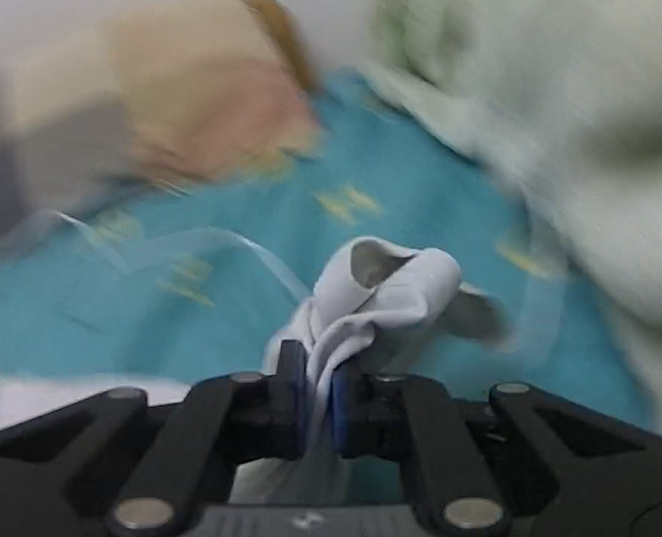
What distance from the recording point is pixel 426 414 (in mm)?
85

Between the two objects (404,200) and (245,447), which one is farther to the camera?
(404,200)

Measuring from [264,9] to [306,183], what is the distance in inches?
18.72

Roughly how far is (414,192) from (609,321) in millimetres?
225

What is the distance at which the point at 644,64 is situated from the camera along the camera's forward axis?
0.152 m

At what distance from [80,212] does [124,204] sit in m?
0.063

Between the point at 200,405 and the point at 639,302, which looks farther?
the point at 639,302

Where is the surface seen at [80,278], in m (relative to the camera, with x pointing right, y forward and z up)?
(-0.238, 0.502, -0.013)

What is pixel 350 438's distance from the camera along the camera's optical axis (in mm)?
100

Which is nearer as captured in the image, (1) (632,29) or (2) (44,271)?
(1) (632,29)

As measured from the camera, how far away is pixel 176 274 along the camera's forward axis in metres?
0.450

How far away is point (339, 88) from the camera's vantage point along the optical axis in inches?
29.56

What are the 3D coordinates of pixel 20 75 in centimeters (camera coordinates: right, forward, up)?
(-47.6, 73.3, 28.8)

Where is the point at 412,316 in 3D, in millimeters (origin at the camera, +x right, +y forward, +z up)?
(20, 138, -12)

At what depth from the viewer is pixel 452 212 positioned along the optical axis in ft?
1.293

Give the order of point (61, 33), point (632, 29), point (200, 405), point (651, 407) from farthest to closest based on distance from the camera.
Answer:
point (61, 33)
point (651, 407)
point (632, 29)
point (200, 405)

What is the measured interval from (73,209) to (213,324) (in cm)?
38.1

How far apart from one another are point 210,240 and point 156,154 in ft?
0.801

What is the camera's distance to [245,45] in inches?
30.14

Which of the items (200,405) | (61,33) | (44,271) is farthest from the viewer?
(61,33)

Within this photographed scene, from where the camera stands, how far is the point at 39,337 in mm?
429

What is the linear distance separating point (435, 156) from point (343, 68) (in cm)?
63.4

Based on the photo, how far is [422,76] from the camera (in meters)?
0.499
